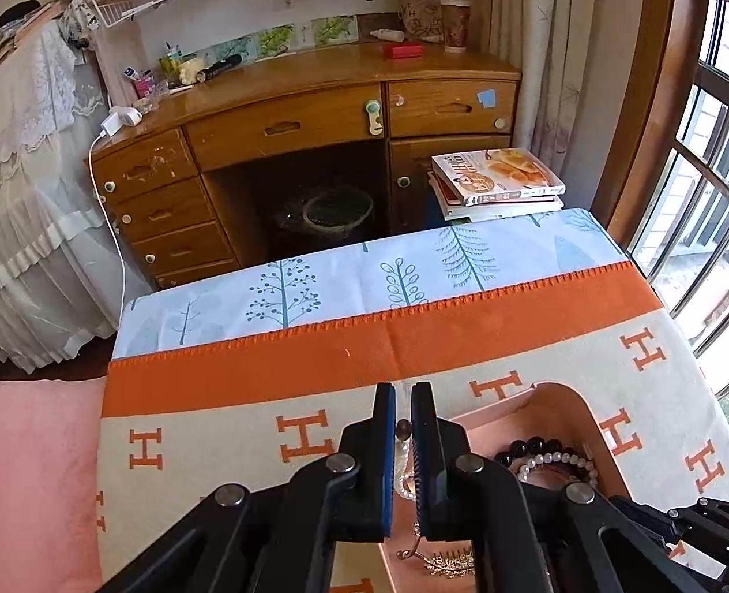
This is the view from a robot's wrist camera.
(1) What's the camera's distance to the point at 188,532? Reply in plain English.
Solution: I'd say 53 mm.
(2) Which of the point at 270,197 or the point at 645,127 is the shorter distance from the camera? Reply in plain English.
Solution: It looks like the point at 645,127 is nearer.
(3) What distance separates the point at 404,207 from the camera? Reply in plain English.
Solution: I'd say 994 mm.
(4) Can you see whether the point at 251,182 or the point at 159,472 is farther from the camera? Reply in plain English.
Solution: The point at 251,182 is the farther one.
